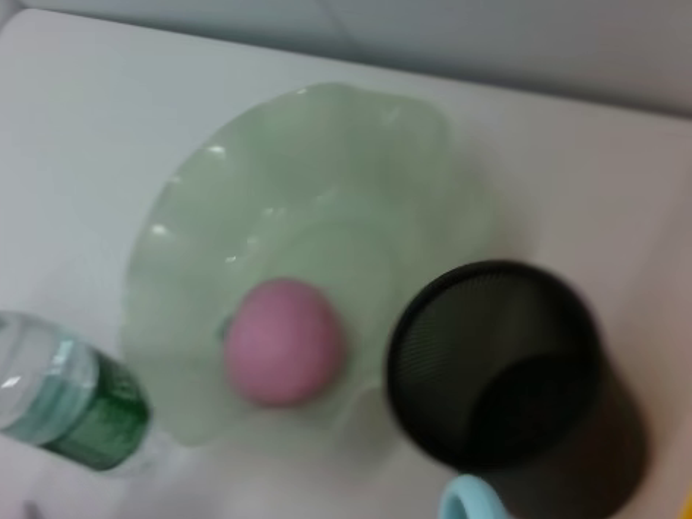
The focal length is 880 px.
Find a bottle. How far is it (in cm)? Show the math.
Position in the image: (34, 392)
Endpoints: (1, 432), (46, 320)
Apparent size = √((46 - 1)² + (432 - 320)²) = 121 px
True size ≈ 6.0 cm
Depth = focal length · true size / apparent size = 880 · 6.0 / 121 = 43.6 cm
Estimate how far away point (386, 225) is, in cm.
50.9
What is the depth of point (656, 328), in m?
0.407
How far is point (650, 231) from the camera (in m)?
0.430
